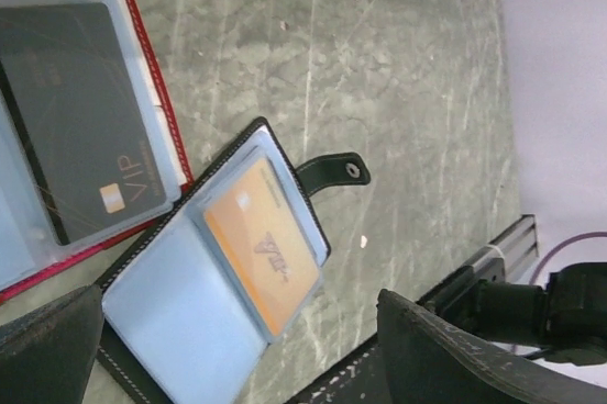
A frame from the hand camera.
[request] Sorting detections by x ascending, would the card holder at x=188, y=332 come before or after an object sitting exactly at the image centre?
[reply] before
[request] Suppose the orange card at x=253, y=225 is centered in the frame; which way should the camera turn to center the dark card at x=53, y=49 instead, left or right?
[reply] left
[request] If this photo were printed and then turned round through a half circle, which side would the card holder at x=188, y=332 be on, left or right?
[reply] right
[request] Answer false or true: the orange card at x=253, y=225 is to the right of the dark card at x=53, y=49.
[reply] true
